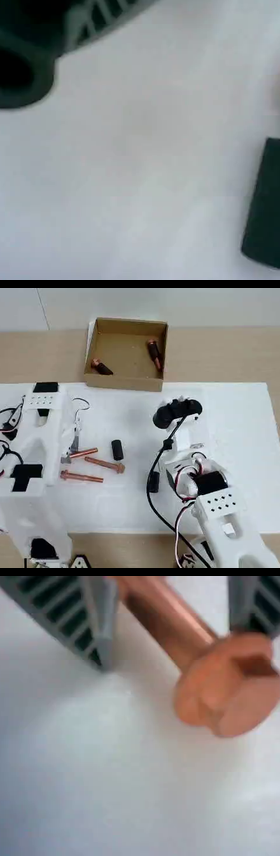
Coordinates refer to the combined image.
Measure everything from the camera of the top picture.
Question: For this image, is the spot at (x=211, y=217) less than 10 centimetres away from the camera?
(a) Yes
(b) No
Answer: (b)

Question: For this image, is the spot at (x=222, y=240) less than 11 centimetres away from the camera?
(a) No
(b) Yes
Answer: (a)

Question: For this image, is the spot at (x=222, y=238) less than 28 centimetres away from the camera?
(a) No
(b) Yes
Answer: (b)

